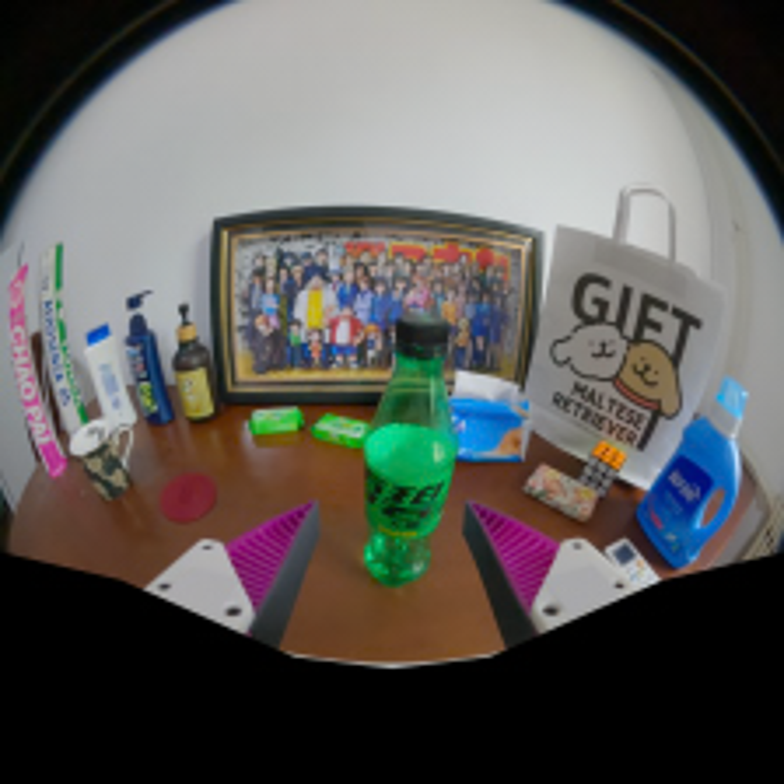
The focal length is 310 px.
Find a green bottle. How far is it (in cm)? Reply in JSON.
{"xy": [411, 442], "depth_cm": 17.6}
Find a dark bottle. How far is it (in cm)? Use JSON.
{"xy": [190, 362], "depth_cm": 42.2}
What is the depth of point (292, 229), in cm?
45.7
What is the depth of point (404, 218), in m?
0.46
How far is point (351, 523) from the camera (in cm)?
32.6
